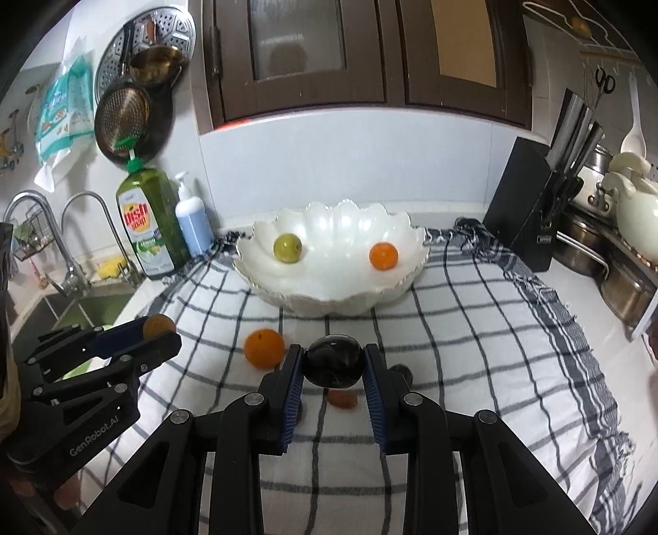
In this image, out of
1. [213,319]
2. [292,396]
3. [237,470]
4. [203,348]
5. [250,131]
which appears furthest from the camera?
[250,131]

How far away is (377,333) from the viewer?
303 millimetres

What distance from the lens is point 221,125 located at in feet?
1.408

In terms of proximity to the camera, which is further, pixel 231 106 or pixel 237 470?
pixel 231 106

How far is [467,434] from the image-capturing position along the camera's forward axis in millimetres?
58

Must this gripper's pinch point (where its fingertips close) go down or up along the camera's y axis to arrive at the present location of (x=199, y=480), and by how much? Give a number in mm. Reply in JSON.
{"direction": "down", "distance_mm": 19}

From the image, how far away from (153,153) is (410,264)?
544 mm

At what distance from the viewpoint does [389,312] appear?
0.328 m

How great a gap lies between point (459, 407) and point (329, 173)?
1.424 feet

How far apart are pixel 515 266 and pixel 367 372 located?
1.370ft

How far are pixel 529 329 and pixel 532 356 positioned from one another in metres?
0.050

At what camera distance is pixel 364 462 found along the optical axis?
0.592 feet

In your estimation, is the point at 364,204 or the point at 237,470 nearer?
the point at 237,470

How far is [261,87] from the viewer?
39.0cm

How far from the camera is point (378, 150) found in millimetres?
425

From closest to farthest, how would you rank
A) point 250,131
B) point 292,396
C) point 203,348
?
point 292,396, point 203,348, point 250,131

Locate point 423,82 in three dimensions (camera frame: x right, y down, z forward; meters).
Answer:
(0.191, -0.422, 0.383)

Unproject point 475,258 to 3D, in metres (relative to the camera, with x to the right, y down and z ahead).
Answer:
(0.263, -0.045, 0.415)

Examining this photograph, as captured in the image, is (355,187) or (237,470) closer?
(237,470)

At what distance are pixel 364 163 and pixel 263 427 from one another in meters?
0.472

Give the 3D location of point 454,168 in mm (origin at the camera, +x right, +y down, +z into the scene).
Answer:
(251, -237, 442)

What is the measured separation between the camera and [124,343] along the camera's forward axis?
130 mm

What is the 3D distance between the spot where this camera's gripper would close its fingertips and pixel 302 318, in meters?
0.207

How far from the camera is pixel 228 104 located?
403 millimetres

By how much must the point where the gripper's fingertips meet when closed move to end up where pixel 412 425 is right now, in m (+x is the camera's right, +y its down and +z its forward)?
(0.023, 0.006, -0.064)

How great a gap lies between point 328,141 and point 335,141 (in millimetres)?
12

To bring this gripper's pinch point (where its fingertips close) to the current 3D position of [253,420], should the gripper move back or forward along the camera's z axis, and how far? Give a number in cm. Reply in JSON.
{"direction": "back", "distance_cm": 6.3}
